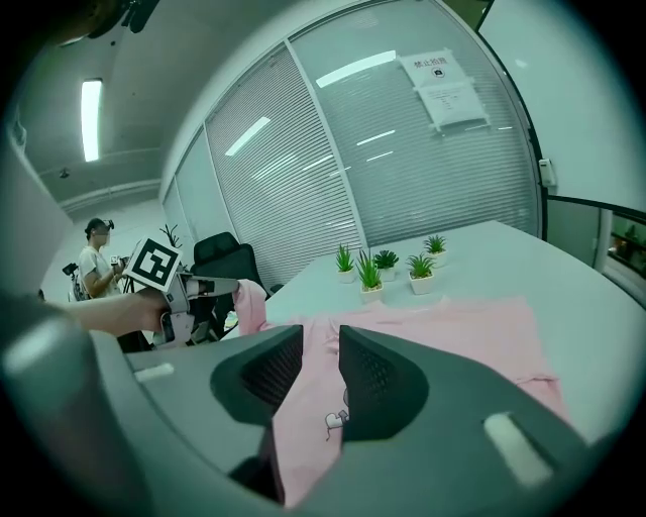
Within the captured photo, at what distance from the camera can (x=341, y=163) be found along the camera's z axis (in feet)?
2.50

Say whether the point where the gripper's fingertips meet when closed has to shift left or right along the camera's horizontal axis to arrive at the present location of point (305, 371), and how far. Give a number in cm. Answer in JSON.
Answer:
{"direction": "left", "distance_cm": 2.2}

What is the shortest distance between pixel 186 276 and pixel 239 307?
12.7cm

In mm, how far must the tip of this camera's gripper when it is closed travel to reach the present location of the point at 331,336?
211

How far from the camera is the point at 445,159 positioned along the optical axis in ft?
1.84

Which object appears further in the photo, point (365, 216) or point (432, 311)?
point (365, 216)

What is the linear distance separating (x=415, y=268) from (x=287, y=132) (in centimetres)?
104.2

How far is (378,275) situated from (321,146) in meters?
0.80

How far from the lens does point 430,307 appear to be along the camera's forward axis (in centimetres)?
26.1

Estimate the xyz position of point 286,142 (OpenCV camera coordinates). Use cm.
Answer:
(-23.6, -70.9, 84.4)

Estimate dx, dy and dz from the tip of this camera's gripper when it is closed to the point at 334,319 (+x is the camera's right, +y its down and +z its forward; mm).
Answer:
(33, 99, 226)

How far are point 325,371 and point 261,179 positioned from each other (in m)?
1.17

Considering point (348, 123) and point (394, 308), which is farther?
point (348, 123)

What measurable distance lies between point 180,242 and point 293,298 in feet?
8.89

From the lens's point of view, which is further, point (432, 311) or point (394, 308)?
point (394, 308)

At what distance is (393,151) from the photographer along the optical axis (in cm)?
65.4

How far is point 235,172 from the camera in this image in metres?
1.09

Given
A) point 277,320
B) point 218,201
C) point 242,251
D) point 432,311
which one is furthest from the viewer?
point 218,201

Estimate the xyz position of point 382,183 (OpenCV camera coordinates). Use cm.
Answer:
(31.0, -36.8, 73.4)

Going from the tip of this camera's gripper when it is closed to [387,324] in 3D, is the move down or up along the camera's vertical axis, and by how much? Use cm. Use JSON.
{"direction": "down", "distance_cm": 8.4}

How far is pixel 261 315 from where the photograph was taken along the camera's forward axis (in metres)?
0.31

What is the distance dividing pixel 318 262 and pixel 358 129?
77.2cm

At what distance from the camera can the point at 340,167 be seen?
2.525 feet

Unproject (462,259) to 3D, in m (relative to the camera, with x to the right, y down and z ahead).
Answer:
(0.416, 0.017, 0.361)

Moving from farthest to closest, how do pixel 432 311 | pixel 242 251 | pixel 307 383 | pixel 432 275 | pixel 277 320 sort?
1. pixel 242 251
2. pixel 277 320
3. pixel 432 275
4. pixel 432 311
5. pixel 307 383

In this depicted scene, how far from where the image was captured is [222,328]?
3.180ft

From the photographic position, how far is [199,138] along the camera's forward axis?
1163mm
